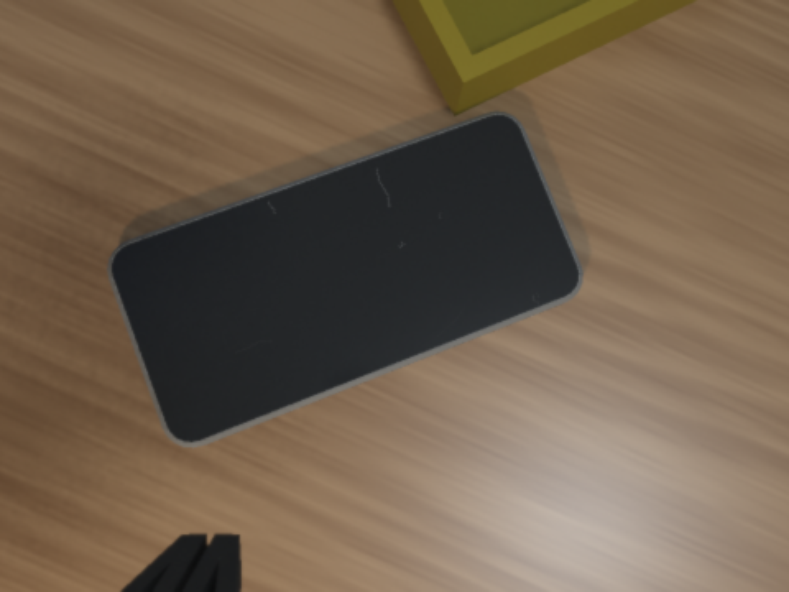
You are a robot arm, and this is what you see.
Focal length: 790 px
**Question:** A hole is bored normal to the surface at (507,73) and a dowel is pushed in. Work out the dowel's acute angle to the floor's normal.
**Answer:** Around 90°

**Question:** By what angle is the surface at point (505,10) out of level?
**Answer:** Around 0°

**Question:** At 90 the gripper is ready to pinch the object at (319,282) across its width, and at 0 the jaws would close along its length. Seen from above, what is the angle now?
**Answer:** Around 22°

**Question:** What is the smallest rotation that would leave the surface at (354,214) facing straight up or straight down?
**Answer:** Around 0°

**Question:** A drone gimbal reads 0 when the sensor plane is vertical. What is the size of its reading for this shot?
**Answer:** Around 83°

